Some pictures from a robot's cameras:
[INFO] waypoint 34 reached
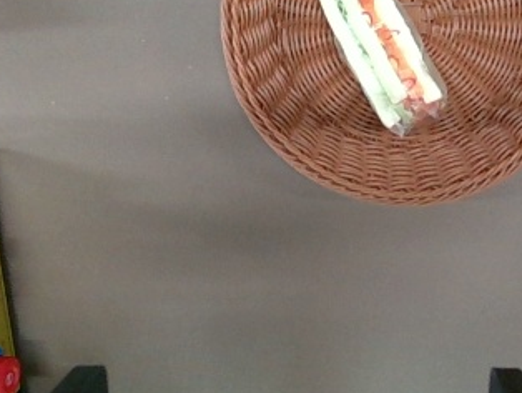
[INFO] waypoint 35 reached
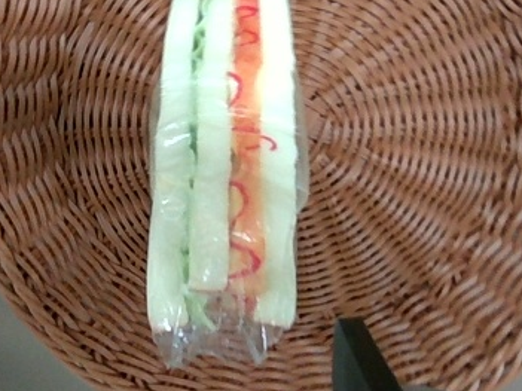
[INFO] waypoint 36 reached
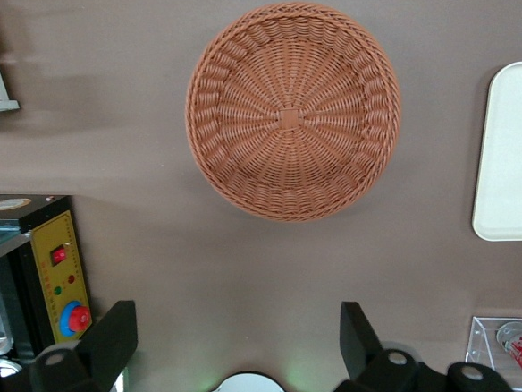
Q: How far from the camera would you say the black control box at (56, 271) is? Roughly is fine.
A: I'd estimate 56 cm.
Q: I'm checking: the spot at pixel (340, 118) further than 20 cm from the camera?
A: Yep
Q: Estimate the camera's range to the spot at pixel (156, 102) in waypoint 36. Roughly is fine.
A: 54 cm, roughly.
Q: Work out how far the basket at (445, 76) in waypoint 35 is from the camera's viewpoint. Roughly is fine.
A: Approximately 27 cm.
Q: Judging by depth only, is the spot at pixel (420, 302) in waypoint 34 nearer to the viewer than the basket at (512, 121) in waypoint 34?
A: Nope
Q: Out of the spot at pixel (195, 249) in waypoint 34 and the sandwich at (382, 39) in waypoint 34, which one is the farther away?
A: The spot at pixel (195, 249) in waypoint 34.
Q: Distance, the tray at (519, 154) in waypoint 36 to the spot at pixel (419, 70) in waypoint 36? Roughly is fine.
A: About 20 cm.
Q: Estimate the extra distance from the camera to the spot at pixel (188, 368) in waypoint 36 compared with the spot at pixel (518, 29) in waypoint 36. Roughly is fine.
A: Around 24 cm deeper.
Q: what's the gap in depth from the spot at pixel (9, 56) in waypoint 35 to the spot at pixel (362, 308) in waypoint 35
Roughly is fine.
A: It's 7 cm deeper.
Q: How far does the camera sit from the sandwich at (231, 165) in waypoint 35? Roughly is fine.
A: Estimated at 19 cm.
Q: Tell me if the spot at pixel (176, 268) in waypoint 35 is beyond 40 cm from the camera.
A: Nope
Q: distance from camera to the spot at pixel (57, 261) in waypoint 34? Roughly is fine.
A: I'd estimate 67 cm.
